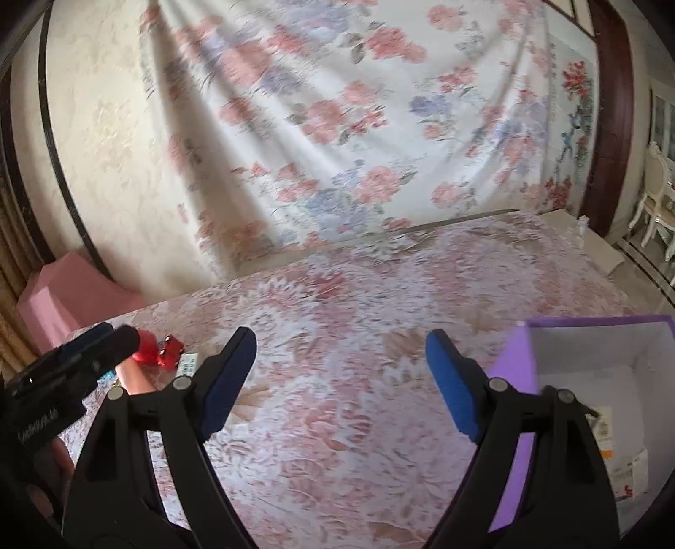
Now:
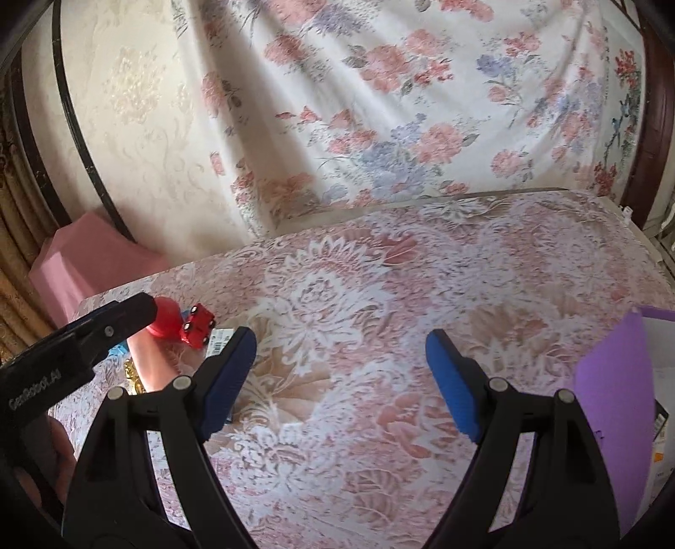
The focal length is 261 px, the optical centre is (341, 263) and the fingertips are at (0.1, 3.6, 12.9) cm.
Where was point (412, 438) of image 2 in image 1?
[331, 434]
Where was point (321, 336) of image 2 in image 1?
[263, 358]
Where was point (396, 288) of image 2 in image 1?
[323, 318]
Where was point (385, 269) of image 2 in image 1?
[316, 303]
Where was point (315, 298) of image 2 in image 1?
[260, 329]
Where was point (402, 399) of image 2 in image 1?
[323, 404]
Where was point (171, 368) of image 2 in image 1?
[151, 386]
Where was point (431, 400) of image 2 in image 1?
[346, 405]
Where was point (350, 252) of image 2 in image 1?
[289, 291]
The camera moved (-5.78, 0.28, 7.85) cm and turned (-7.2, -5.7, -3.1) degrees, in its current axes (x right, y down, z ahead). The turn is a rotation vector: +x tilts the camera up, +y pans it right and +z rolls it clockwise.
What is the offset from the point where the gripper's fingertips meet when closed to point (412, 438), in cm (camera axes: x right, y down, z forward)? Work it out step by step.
Match in image 1: (331, 434)
Lens distortion: too large to triangulate
Depth ≈ 18.4 cm
Right of the camera ≈ 6.3 cm
Down from the camera ≈ 15.3 cm
Offset = (right, down, depth) - fingertips = (6.3, 15.3, 18.4) - (0.1, 3.6, 12.9) = (6.2, 11.7, 5.5) cm
Between the fingers? no
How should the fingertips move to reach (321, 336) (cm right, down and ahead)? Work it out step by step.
Match in image 1: (263, 358)
Lens distortion: too large to triangulate
Depth ≈ 27.8 cm
Right of the camera ≈ -2.1 cm
Down from the camera ≈ 8.1 cm
Offset = (right, down, depth) - fingertips = (-2.1, 8.1, 27.8) - (0.1, 3.6, 12.9) = (-2.2, 4.5, 14.9) cm
Between the fingers? no
